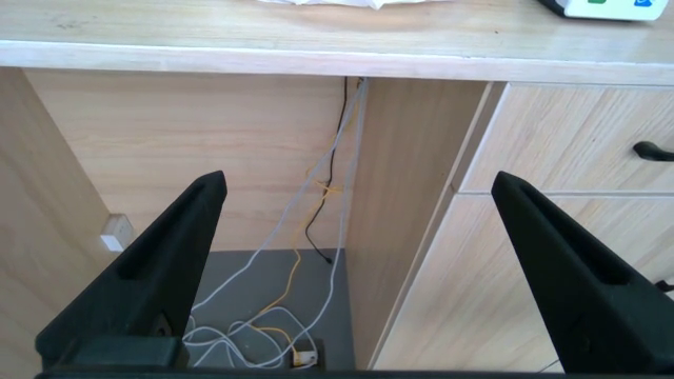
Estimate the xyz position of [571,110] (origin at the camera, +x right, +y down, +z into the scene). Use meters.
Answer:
(0.189, -0.072, 0.285)

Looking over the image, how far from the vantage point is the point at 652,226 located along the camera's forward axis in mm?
414

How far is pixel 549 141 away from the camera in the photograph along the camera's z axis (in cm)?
30.9

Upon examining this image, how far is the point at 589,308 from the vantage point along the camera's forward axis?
3.27 inches

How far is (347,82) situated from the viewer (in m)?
0.799

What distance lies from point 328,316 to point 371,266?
39.5 cm

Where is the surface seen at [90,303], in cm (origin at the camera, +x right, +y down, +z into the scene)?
(-5.3, 2.2, 7.4)

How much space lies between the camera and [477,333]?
0.630 m

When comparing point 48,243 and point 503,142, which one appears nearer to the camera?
point 503,142

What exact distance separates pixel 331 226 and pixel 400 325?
1.915 ft

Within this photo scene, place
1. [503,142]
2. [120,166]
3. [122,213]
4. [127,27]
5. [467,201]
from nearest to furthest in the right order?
[127,27] < [503,142] < [467,201] < [120,166] < [122,213]

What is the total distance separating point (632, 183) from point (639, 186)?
0.011m

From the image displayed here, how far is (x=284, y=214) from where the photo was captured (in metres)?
1.106

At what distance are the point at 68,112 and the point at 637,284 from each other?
1.028 metres

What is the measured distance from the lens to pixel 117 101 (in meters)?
0.796

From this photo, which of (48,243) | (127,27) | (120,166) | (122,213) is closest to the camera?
(127,27)

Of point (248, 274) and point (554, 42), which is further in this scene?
point (248, 274)

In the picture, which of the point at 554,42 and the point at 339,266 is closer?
the point at 554,42

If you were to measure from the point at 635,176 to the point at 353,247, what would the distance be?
0.738 metres

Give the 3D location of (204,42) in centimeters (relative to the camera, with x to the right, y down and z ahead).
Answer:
(-9.1, -10.6, 23.9)

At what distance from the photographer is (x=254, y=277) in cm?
116.4

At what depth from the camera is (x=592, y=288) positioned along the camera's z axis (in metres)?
0.083

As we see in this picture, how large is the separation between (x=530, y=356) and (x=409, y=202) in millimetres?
500
